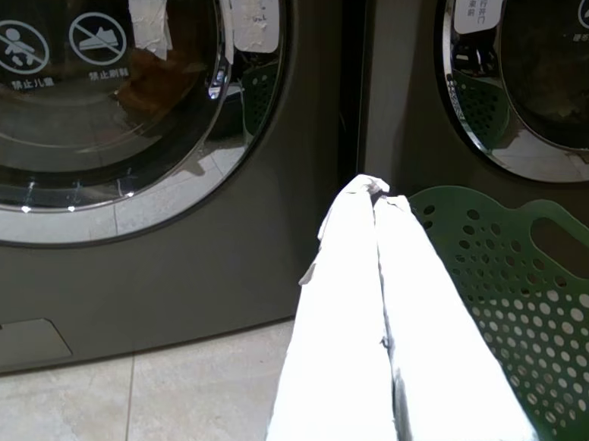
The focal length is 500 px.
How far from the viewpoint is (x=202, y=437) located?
746mm

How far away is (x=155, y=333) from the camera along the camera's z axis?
0.814 metres

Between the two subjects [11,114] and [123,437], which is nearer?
[11,114]

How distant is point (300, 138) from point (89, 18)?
10.36 inches

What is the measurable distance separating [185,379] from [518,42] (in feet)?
2.255

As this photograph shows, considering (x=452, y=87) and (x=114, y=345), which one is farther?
(x=114, y=345)

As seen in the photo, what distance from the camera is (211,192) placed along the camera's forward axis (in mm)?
655

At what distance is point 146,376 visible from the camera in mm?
823

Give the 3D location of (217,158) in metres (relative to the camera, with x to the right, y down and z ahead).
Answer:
(-0.094, -0.076, 0.624)

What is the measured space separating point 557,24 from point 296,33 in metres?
0.298

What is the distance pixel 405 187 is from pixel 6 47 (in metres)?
0.495

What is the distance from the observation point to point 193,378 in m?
0.816

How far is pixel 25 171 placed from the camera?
0.613 meters

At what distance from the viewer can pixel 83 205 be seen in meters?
0.646

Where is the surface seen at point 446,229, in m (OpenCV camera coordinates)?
(0.230, 0.013, 0.732)

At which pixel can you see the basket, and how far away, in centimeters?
(561, 317), 62.2 centimeters

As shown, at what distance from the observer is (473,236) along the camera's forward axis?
71.6 centimetres
